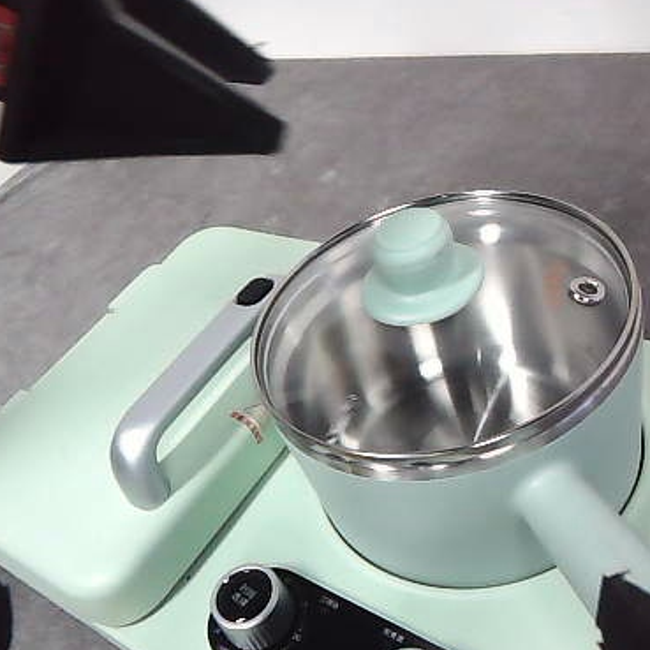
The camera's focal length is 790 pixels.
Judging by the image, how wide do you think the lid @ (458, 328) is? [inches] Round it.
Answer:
4 inches
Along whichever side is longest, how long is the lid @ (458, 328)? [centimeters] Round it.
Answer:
15 centimeters
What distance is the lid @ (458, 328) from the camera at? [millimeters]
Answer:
301 millimeters
